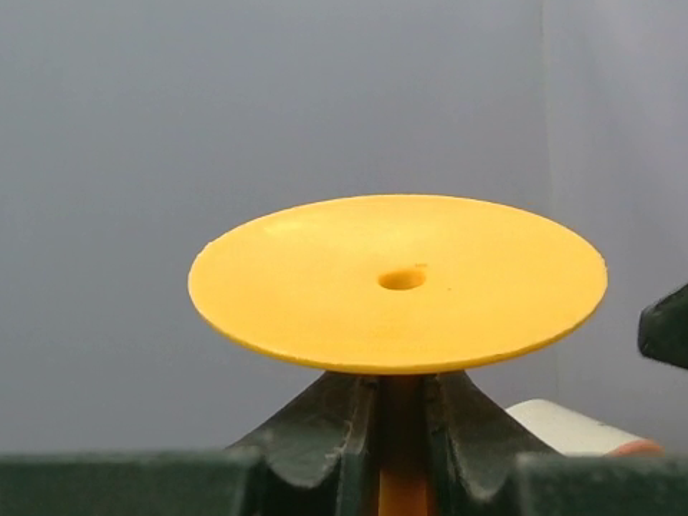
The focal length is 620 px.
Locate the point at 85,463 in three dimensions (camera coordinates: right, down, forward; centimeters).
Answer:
(-1.4, 1.1, 3.5)

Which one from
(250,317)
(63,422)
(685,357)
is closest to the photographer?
(250,317)

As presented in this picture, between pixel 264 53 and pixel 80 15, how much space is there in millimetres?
167

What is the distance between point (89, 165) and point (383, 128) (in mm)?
317

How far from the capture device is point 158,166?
0.600 m

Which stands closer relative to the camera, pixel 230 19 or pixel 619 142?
pixel 230 19

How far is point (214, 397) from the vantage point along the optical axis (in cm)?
66.3

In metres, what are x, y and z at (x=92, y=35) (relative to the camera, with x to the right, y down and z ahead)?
(-0.214, -0.191, 0.559)

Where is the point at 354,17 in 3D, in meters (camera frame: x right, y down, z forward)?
(0.014, -0.262, 0.684)

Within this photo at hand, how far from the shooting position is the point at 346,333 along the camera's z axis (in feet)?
0.306

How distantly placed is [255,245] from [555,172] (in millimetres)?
821

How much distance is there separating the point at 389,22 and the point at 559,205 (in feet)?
1.203

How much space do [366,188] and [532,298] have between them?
633 millimetres

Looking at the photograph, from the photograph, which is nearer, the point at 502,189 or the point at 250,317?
the point at 250,317

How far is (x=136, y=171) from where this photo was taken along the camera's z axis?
0.591 metres

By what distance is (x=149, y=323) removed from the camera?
61.6 cm

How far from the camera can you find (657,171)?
73.2cm

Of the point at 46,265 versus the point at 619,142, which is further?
the point at 619,142

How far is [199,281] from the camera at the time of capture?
4.27 inches

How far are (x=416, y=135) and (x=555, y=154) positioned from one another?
0.239m

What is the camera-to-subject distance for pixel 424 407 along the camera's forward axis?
0.097 m

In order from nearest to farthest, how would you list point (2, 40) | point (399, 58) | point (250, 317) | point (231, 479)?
point (231, 479) < point (250, 317) < point (2, 40) < point (399, 58)

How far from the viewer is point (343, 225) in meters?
0.131
